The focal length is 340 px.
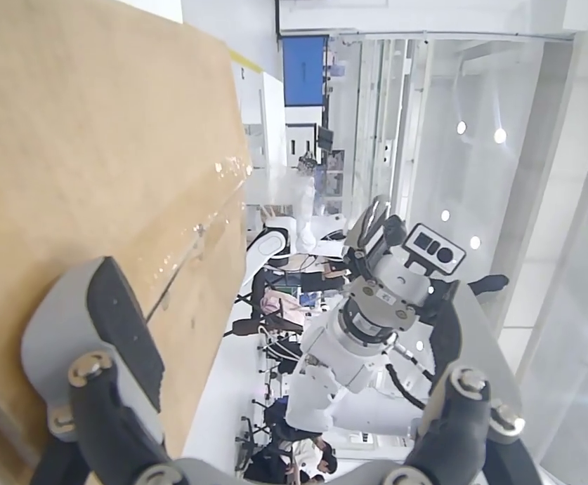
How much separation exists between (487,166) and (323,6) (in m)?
4.857

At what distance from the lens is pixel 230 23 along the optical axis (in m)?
3.667

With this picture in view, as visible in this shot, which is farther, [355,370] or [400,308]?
[355,370]

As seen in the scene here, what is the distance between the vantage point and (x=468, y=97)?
25.253 ft

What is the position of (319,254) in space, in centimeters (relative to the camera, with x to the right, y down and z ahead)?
(16.2, 7.5, 207.7)

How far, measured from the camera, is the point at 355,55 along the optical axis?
8247 mm

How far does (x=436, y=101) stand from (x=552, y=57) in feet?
7.654

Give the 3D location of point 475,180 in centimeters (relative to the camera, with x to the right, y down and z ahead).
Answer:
(415.3, -141.3, 787.4)

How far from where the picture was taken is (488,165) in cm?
771.1

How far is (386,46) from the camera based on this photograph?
793.9 cm

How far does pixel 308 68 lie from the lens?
768.6 cm

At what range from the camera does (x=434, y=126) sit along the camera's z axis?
822.5 centimetres

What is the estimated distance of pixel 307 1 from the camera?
6757mm

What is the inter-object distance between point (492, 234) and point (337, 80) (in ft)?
17.152

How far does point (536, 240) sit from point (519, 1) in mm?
4519

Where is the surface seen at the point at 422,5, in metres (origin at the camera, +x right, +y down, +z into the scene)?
(2.409, -4.479, 6.517)

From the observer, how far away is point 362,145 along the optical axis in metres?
8.986

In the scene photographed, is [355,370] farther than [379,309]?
Yes

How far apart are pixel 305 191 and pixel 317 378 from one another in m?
1.915

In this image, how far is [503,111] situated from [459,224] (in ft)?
8.471
